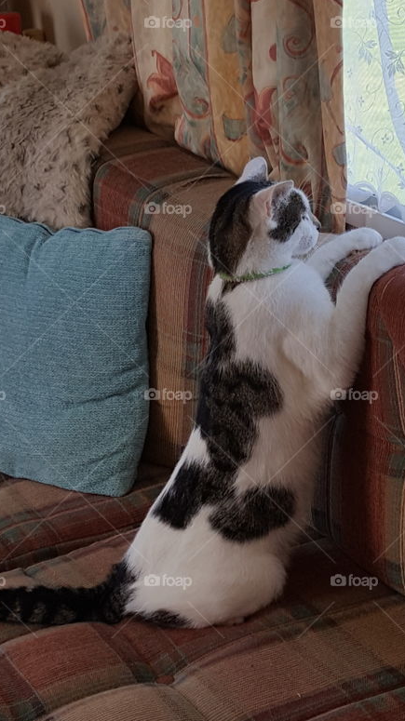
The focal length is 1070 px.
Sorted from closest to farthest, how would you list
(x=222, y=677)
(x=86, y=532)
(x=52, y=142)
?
1. (x=222, y=677)
2. (x=86, y=532)
3. (x=52, y=142)

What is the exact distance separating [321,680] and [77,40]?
2.20 meters

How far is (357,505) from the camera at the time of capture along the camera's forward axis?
68.4 inches

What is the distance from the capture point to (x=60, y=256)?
218 centimetres

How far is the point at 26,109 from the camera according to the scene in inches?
96.1

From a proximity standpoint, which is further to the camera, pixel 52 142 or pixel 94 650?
pixel 52 142

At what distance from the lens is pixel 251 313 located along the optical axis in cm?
167

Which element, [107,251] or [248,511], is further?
[107,251]

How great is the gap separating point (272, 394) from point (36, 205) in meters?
0.93

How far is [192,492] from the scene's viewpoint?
5.59 ft

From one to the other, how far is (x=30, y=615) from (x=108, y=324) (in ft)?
2.00

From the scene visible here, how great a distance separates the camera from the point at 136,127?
2546 mm

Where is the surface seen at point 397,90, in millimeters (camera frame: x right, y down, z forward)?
(312, -433, 1710)

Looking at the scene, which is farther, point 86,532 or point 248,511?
point 86,532

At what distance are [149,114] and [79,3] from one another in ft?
2.10

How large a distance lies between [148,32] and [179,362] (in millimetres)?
790

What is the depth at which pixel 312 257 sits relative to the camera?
5.69 feet

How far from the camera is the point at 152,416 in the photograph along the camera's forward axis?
2163 millimetres

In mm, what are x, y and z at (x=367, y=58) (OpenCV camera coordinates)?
(279, -512, 1805)

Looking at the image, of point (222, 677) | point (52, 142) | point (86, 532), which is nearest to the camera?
point (222, 677)

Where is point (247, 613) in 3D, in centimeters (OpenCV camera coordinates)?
(7, 39, 166)

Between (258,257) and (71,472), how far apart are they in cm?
66

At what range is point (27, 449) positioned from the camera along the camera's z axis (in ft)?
7.01
